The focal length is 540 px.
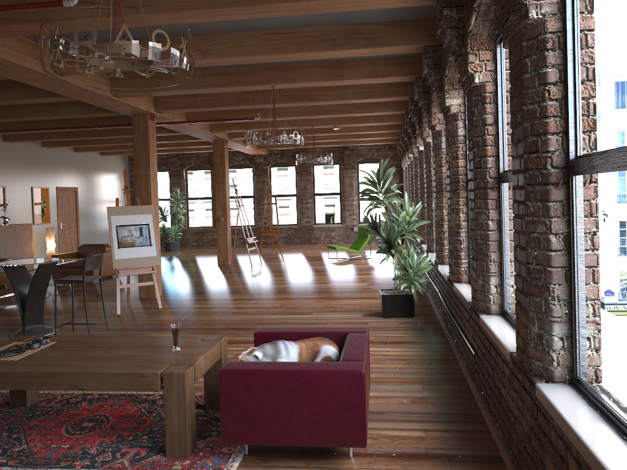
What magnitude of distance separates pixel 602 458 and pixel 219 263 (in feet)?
39.7

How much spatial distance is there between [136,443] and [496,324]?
254 centimetres

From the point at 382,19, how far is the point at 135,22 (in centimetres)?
344

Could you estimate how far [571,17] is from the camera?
2454mm

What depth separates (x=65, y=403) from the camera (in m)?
4.33

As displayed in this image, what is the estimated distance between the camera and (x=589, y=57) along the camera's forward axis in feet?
7.55

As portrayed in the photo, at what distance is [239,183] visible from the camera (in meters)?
18.5

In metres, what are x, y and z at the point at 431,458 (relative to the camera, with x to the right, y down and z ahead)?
(0.71, 1.50, 3.27)

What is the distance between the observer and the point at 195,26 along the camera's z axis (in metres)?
5.55

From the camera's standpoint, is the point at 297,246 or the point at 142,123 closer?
the point at 142,123

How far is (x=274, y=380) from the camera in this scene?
316 centimetres

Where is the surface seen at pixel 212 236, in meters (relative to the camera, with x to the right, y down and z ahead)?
(-3.45, 0.91, 18.47)

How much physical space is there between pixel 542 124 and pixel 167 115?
7.96 m

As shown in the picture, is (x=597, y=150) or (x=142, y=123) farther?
(x=142, y=123)

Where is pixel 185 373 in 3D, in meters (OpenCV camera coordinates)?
(-0.79, 1.00, 3.32)

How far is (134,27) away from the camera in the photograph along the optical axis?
2.65 metres

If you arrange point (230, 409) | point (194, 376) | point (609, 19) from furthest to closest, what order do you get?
point (194, 376), point (230, 409), point (609, 19)

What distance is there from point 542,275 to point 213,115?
28.2 feet

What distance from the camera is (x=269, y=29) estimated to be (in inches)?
226

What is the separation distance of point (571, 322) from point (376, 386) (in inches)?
92.1

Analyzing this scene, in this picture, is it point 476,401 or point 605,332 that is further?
point 476,401

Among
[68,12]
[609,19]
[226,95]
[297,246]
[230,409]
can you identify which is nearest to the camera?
[609,19]

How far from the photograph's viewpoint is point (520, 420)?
288cm
